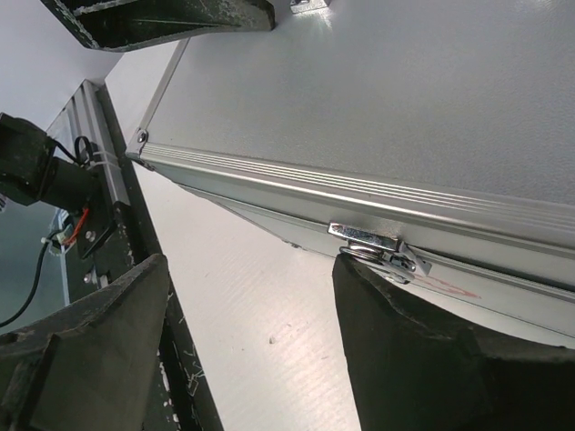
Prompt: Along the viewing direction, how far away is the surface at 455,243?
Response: 10.4 centimetres

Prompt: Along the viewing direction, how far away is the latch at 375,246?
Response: 13.2 centimetres

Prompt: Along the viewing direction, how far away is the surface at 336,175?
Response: 11.4 centimetres

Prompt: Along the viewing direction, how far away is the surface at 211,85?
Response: 16.6 centimetres

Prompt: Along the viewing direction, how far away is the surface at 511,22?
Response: 10.6 centimetres

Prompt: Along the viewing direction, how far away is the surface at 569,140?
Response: 9.0 centimetres

